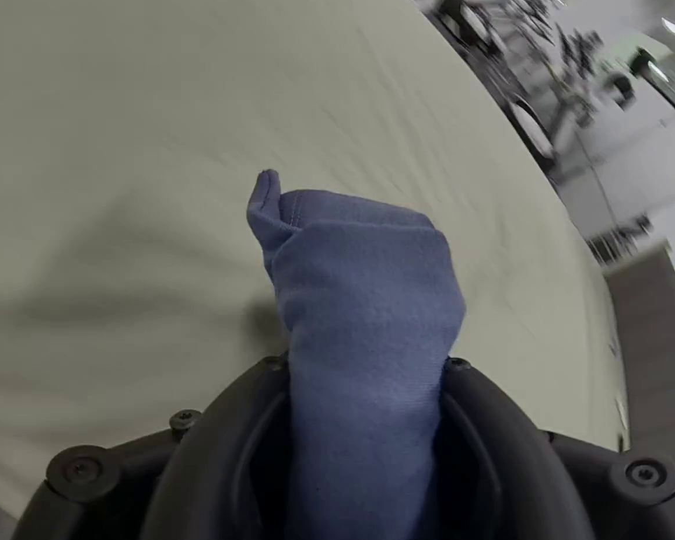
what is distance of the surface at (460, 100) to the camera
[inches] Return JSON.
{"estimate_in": 23.7}
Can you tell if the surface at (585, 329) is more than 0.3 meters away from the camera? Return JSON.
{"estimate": true}
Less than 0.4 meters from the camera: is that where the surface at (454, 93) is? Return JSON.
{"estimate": false}
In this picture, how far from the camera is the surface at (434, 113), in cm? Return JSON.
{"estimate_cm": 47.7}
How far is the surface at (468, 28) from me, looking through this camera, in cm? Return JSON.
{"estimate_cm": 269.1}
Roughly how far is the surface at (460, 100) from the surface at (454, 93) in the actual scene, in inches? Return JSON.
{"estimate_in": 0.8}
